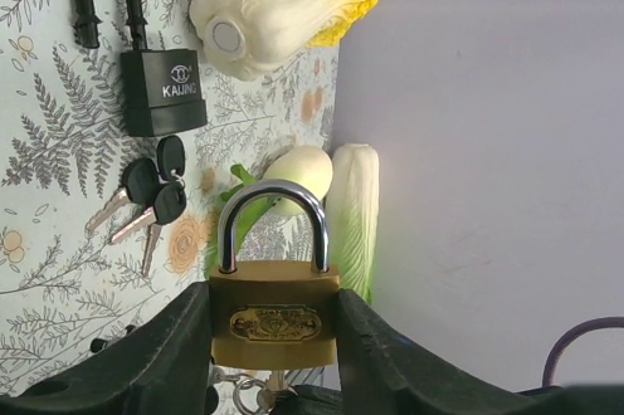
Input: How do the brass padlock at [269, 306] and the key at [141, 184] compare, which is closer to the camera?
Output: The brass padlock
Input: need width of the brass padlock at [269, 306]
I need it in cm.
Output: 3.6 cm
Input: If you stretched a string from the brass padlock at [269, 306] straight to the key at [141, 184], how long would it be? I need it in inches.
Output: 7.7 in
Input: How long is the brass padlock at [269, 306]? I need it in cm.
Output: 5.4 cm
